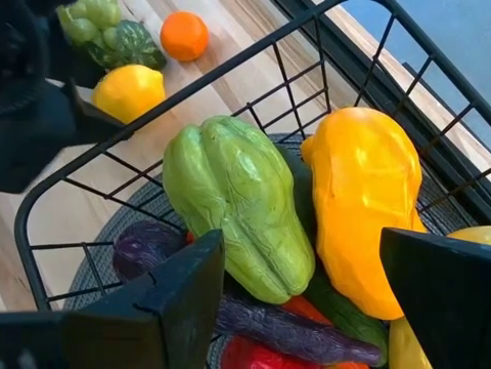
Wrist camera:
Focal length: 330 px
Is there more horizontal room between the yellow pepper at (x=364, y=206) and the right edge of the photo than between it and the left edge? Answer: No.
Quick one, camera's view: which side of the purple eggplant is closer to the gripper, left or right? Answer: Right.
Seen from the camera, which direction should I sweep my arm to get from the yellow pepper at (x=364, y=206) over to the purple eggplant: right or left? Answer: Left.
